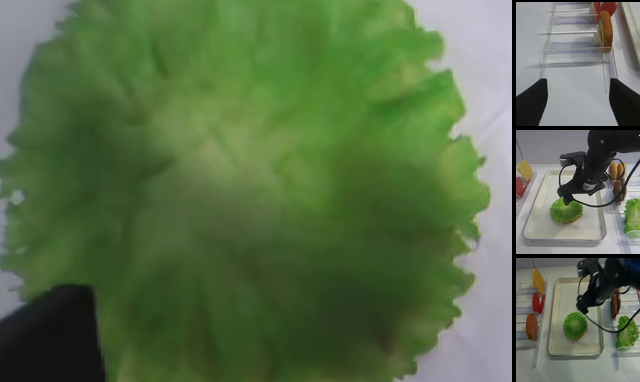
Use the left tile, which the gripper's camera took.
> Estimate how far from the lens the lettuce at (240, 175) is.
Looks like 0.169m.
> What lateral offset do the fingertips have to make up to be aligned with the lettuce at (240, 175)?
Around 0.028m left.
